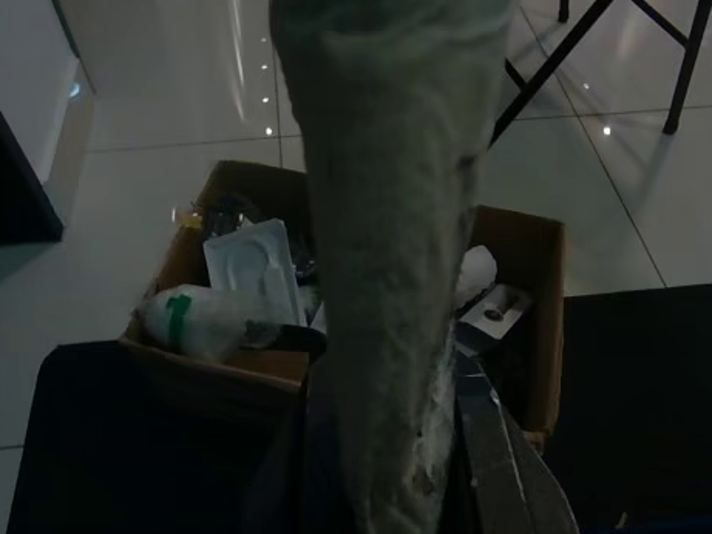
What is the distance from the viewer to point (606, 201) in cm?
95.1

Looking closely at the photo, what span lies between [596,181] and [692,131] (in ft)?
0.756

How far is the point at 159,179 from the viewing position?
3.135ft

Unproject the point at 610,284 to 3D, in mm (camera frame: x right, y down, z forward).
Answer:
(355, 25, 853)

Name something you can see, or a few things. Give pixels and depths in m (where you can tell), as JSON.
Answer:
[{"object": "blurry pale handle", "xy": [389, 286]}, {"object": "box", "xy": [539, 294], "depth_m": 0.699}]

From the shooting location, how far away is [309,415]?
0.072 meters

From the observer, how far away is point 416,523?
0.203 ft

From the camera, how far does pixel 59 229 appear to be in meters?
0.878

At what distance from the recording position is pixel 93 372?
74.4 centimetres

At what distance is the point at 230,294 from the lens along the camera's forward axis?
2.025 ft

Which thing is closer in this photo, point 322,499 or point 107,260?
point 322,499

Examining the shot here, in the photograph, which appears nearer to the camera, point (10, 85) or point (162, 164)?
point (10, 85)

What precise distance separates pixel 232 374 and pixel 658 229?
2.261 ft

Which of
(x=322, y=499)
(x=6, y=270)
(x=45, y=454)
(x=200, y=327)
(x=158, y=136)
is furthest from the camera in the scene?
(x=158, y=136)

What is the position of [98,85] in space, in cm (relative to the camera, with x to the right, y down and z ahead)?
(-46.7, -32.7, 110.4)

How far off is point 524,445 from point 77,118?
1055 millimetres

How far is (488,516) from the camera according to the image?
2.44 inches

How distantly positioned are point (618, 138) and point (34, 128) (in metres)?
0.912
